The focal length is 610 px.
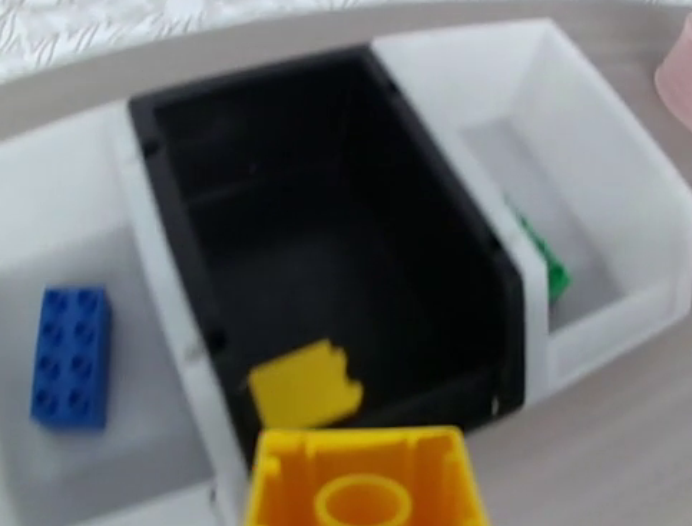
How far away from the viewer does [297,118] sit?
294 mm

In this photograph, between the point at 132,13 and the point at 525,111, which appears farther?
the point at 132,13

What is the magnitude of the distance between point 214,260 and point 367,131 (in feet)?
0.325

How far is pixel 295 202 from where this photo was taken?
319 mm

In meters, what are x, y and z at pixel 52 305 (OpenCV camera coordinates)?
(-0.134, 0.018, 0.249)

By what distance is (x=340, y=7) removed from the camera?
45.3cm

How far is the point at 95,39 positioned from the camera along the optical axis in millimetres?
391

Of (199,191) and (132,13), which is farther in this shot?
(132,13)

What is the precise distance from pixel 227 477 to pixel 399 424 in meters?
0.070

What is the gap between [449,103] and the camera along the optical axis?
33.7cm

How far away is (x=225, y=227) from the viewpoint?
12.06 inches

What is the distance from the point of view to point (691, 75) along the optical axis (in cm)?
38.8

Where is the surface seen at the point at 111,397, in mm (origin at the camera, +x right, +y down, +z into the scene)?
(-109, 60, 255)

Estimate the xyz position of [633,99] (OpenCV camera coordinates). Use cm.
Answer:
(22.5, -13.2, 41.8)

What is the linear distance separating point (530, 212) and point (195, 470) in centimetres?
23.1

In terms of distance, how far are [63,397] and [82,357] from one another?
0.065 ft

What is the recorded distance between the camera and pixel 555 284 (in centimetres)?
29.1

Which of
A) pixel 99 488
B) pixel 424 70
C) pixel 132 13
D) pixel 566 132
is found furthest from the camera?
pixel 132 13

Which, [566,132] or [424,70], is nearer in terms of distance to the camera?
[424,70]

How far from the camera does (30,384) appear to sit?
25.2 centimetres

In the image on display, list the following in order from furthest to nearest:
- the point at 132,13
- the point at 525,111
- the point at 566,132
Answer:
1. the point at 132,13
2. the point at 525,111
3. the point at 566,132

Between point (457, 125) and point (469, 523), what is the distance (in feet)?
1.030

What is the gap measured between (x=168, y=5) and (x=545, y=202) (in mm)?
295
